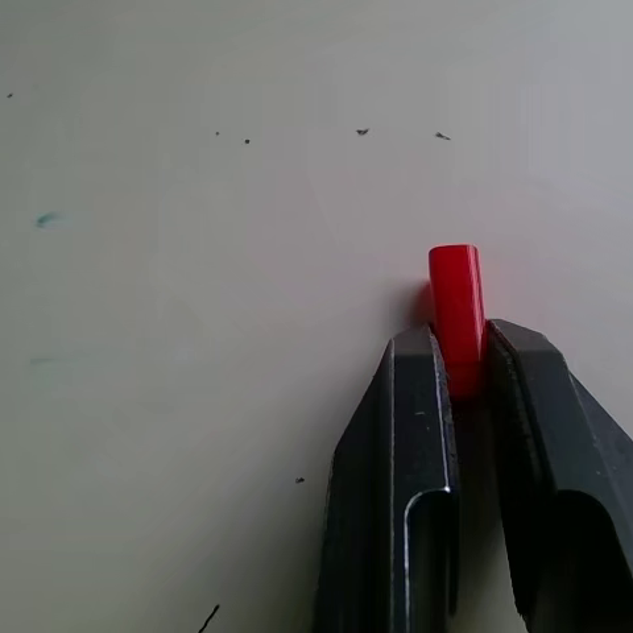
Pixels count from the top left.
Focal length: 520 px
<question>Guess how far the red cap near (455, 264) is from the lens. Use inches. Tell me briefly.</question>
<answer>The red cap near (455, 264) has a depth from the camera of 3.9 in.</answer>
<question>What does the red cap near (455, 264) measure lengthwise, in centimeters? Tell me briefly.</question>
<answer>End to end, the red cap near (455, 264) spans about 2.9 cm.</answer>
